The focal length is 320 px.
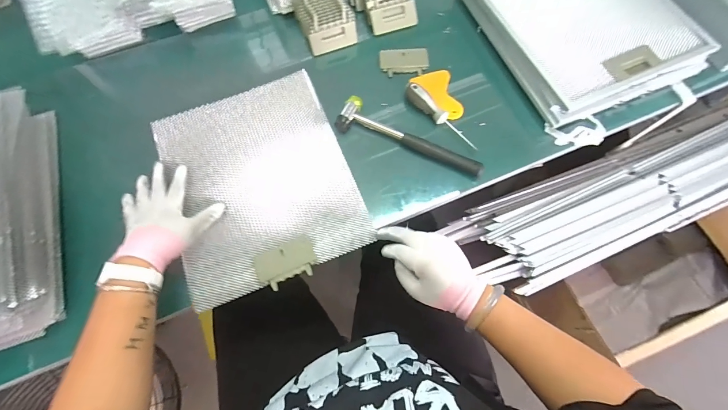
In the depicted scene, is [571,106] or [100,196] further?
[100,196]

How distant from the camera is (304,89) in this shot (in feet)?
1.851

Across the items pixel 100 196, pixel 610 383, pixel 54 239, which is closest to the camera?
pixel 610 383

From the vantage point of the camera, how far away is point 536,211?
24.89 inches

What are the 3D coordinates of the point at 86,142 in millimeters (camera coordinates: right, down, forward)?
(-621, -140, 724)

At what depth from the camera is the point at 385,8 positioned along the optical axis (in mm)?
587

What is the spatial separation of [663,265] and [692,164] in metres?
0.315

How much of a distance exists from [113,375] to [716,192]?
1.040 meters

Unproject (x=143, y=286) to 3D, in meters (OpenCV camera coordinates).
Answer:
(-0.265, 0.098, 0.389)

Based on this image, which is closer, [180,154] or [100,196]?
[180,154]

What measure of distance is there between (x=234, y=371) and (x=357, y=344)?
1.100 feet

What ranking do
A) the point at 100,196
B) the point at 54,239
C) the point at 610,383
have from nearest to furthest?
the point at 610,383
the point at 54,239
the point at 100,196

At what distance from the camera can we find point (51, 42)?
0.481 m

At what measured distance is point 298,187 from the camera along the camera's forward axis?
0.509 m

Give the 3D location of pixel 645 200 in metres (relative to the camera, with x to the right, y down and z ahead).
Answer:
(0.559, -0.010, 0.643)

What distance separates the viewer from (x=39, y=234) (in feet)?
1.469

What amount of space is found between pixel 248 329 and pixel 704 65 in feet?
3.109

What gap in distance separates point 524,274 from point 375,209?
350 mm

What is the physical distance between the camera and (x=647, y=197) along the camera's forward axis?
0.642m

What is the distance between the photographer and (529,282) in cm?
62.7

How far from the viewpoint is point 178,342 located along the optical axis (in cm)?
108.3

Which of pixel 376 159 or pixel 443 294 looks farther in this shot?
pixel 376 159

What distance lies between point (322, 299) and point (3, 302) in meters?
0.750
